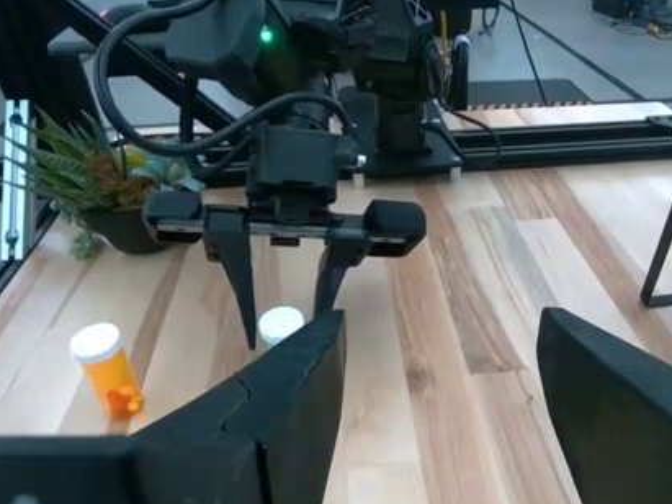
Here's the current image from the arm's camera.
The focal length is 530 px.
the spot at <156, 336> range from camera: 16.2 inches.
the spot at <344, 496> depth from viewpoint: 11.6 inches.
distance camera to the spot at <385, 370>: 14.4 inches.
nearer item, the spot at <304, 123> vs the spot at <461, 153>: The spot at <304, 123>.
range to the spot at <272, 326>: 12.6 inches.
